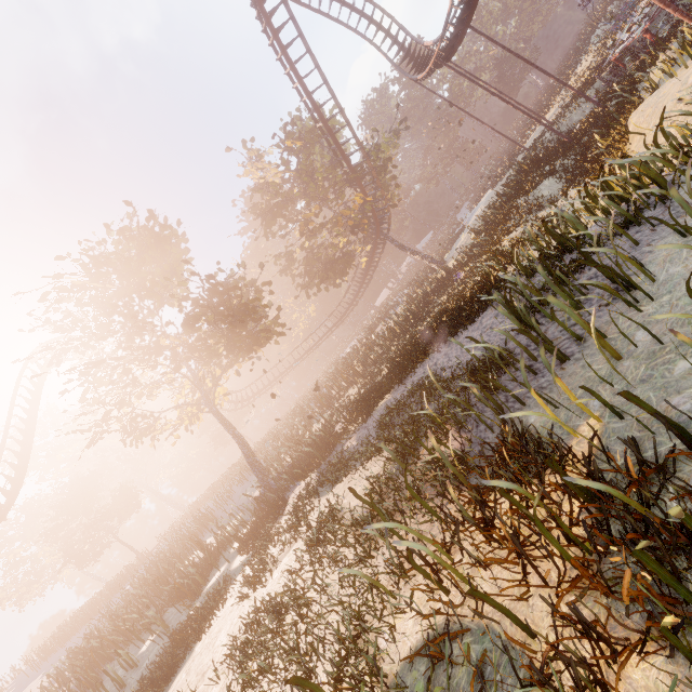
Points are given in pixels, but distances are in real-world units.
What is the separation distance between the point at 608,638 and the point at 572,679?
35 cm

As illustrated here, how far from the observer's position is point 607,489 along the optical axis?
2.35 metres

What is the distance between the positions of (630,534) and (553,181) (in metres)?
20.4

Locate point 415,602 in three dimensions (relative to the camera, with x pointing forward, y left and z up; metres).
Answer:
(3.83, -0.77, -2.84)

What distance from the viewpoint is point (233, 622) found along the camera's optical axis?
8594 mm

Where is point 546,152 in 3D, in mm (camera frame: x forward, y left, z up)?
(21453, -12436, 11967)

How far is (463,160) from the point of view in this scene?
7950cm

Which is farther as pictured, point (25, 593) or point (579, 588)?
point (25, 593)

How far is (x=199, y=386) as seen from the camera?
58.8 feet

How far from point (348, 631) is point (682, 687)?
380 centimetres

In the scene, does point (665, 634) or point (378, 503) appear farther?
point (378, 503)

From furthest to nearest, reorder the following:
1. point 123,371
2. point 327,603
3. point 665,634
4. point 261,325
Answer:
point 261,325 → point 123,371 → point 327,603 → point 665,634

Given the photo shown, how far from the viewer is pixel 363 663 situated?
13.0 feet

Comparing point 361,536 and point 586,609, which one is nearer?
point 586,609

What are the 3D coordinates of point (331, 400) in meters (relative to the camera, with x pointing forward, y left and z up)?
(25.11, 1.06, -3.96)

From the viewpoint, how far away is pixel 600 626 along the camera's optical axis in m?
2.11

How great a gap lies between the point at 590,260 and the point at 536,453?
3.30 metres

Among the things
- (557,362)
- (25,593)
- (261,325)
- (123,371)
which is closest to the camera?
(557,362)

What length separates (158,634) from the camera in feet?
38.6

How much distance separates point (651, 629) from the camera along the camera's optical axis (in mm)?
2096

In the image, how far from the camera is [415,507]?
5465 millimetres

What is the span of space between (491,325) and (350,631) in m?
7.17

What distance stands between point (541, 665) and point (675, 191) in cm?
474
